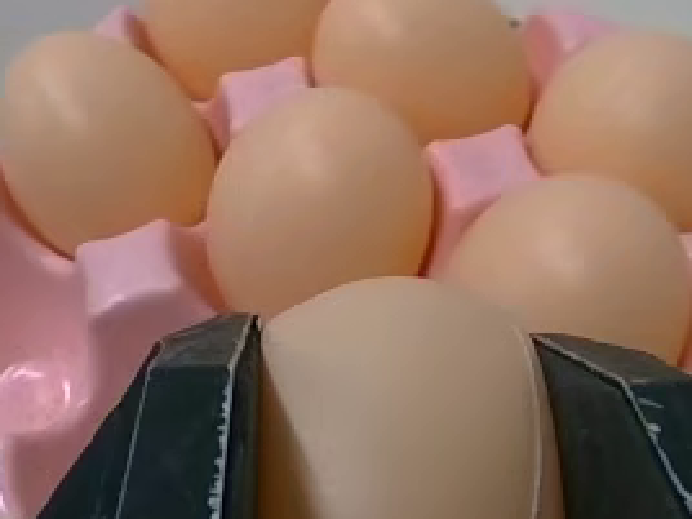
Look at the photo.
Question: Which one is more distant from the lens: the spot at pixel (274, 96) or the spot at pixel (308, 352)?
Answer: the spot at pixel (274, 96)

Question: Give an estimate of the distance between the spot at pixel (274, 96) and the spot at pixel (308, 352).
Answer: 0.11 meters

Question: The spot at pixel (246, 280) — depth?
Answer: 0.16 meters

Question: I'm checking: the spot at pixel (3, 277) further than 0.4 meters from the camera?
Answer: no

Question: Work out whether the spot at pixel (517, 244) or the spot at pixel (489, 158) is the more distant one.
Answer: the spot at pixel (489, 158)

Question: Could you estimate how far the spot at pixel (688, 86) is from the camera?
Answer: 0.17 meters

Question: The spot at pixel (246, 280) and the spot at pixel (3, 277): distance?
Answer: 0.05 meters

